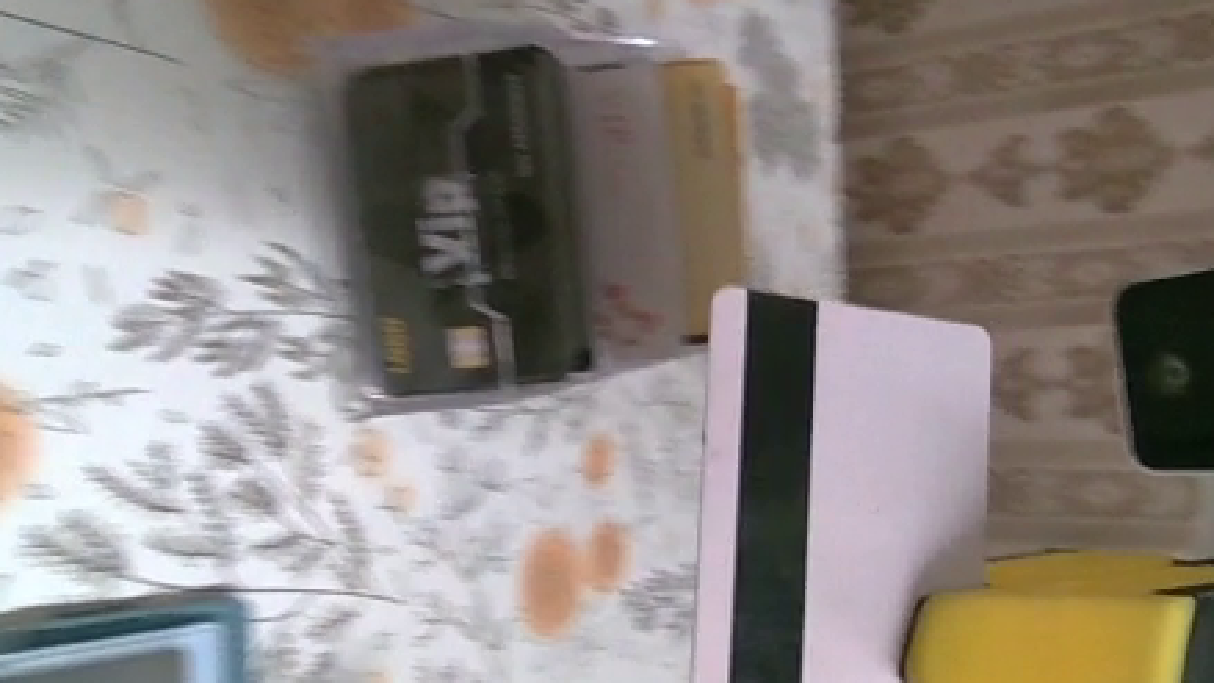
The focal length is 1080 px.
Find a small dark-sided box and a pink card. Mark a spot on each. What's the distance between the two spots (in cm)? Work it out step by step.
Small dark-sided box: at (460, 145), depth ≈ 29.4 cm
Pink card: at (847, 429), depth ≈ 16.0 cm
Difference in the image plane ≈ 10.3 cm
Depth difference = 29.4 − 16.0 = 13.4 cm
Total distance = √(difference in the image plane² + depth difference²) = √(10.3² + 13.4²) = 16.9 cm
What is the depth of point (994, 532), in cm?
70.8
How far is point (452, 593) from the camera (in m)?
0.344
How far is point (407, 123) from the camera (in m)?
0.296
